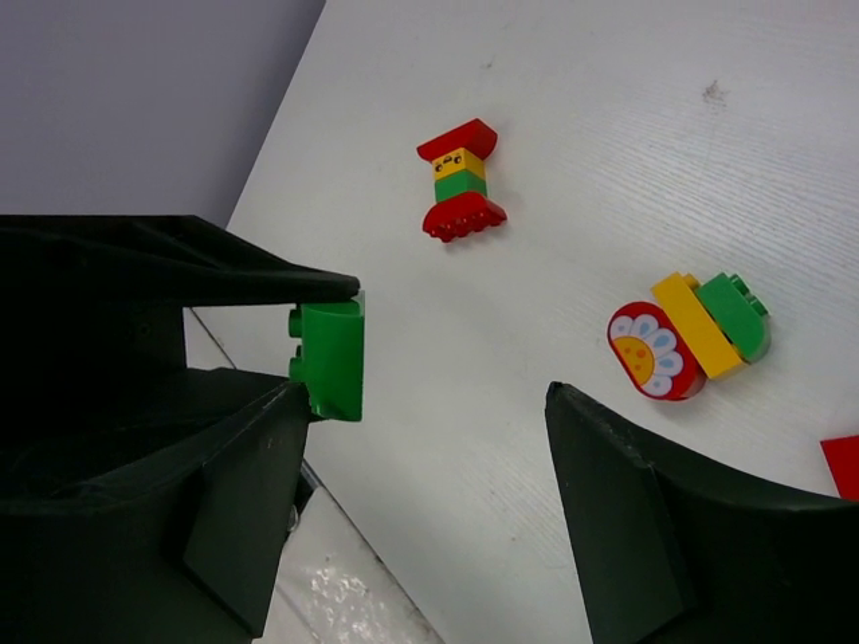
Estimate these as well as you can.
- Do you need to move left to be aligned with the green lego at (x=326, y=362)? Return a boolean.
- True
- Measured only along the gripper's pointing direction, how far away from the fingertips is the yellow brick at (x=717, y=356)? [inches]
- 3.7 inches
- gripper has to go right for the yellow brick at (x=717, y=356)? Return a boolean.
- True
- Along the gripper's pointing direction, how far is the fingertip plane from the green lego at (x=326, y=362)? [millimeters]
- 7 millimeters
